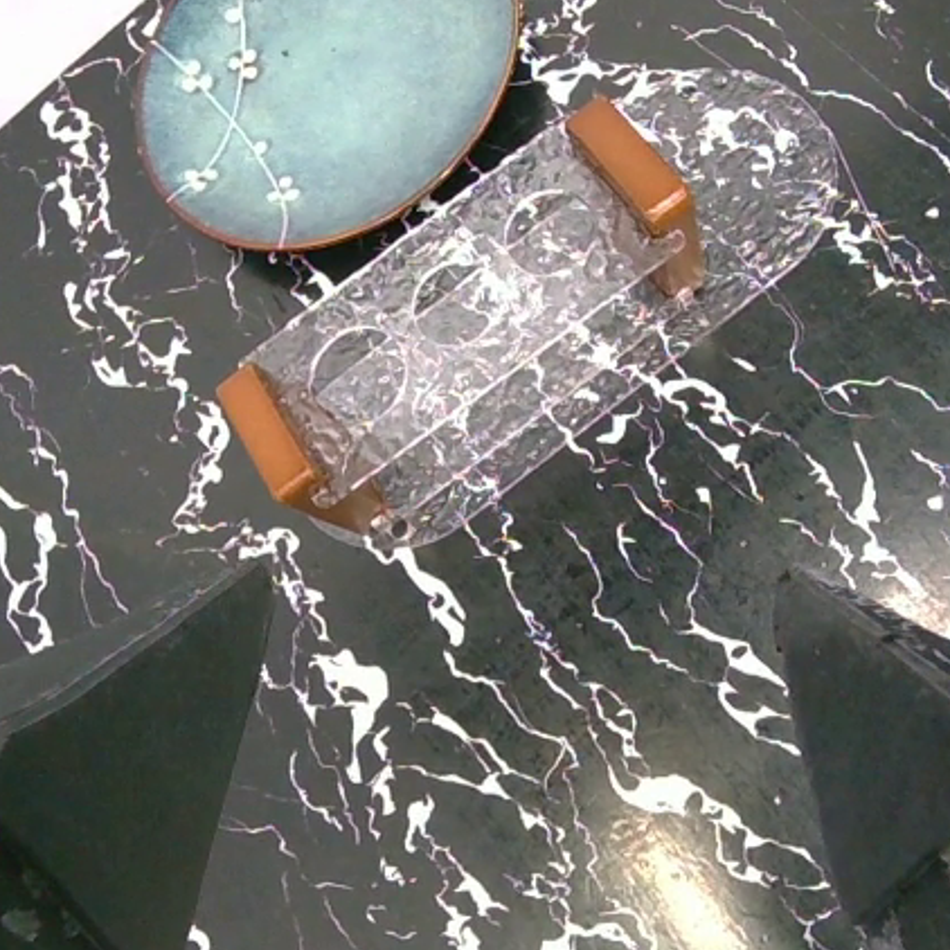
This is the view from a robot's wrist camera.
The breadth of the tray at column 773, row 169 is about 11 centimeters.
